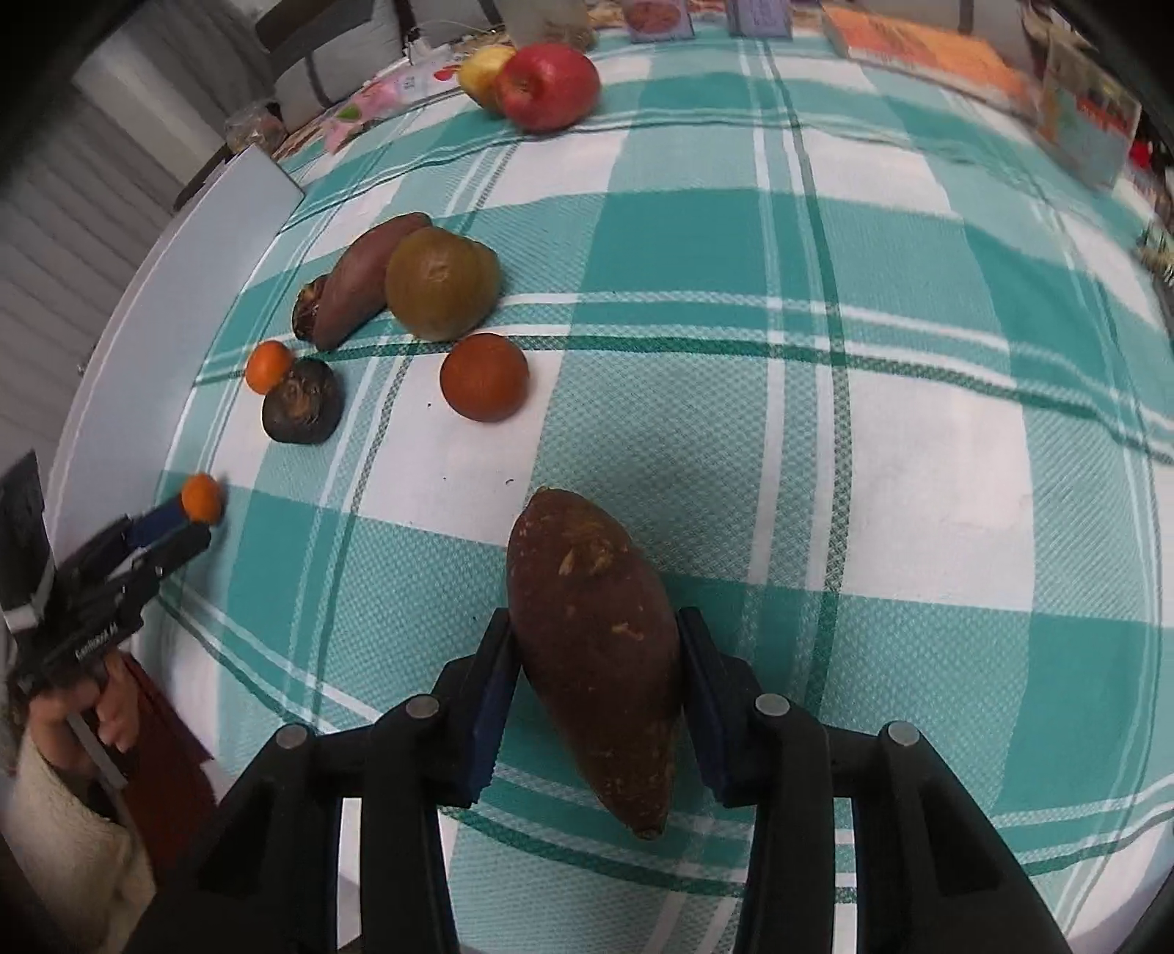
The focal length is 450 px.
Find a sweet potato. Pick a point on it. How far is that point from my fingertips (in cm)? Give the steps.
Where the fingertips would meet: pixel (597, 629), depth ≈ 12.9 cm
Sweet potato: pixel (588, 607), depth ≈ 9.1 cm
Ahead = object depth - fingertip depth = 9.1 - 12.9 = -3.8 cm
Right of the fingertips ≈ -0.2 cm
Down from the fingertips ≈ -1.6 cm
Straight-line distance = √(ahead² + right² + down²) = √((-3.8)² + (-0.2)² + (-1.6)²) = 4.1 cm
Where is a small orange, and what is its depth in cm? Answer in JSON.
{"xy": [271, 359], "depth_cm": 19.7}
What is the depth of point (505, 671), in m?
0.093
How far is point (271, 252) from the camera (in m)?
0.300
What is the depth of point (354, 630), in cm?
15.4
